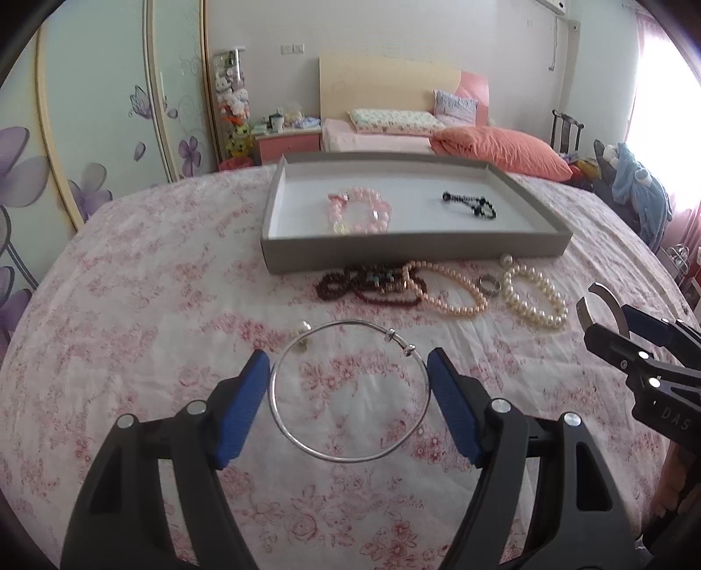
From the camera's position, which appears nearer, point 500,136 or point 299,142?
point 500,136

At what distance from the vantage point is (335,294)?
19.7 centimetres

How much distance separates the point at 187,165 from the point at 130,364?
67.68 inches

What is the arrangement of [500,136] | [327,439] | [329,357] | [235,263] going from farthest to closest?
[500,136] → [235,263] → [329,357] → [327,439]

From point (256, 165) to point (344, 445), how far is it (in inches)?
82.49

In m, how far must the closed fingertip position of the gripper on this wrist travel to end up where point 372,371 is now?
0.035

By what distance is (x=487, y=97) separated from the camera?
173.4cm

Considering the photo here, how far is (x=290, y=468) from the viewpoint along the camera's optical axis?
0.115 meters

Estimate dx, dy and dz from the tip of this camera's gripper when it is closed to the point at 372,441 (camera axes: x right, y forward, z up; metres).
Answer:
(0.013, -0.003, -0.049)

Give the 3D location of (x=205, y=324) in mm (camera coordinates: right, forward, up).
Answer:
(-106, 177, -28)

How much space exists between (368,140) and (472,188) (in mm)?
1319

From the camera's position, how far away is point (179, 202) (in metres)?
0.321

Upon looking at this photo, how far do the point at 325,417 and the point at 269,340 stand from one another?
0.211 ft

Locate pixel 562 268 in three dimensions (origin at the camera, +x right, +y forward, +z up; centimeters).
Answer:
(24.1, 23.5, 2.0)

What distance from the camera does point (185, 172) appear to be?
1.352 m

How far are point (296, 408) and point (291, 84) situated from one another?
2252 millimetres

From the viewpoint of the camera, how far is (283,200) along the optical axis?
0.995ft

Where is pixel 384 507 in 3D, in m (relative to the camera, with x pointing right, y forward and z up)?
(0.017, 0.100, -0.111)

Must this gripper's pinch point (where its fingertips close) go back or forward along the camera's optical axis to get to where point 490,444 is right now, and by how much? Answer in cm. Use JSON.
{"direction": "back", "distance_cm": 7.2}

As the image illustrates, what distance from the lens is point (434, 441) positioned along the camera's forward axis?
126 mm

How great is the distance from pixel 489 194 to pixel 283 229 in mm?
297

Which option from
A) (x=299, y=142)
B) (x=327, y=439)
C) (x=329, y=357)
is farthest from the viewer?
(x=299, y=142)

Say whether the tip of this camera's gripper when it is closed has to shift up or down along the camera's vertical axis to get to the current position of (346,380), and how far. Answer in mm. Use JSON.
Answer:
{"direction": "down", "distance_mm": 21}

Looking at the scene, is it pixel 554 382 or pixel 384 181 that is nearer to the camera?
pixel 554 382

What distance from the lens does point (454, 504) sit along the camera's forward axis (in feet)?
0.323

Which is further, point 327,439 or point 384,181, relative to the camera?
point 384,181

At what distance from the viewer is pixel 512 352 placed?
16.4 cm
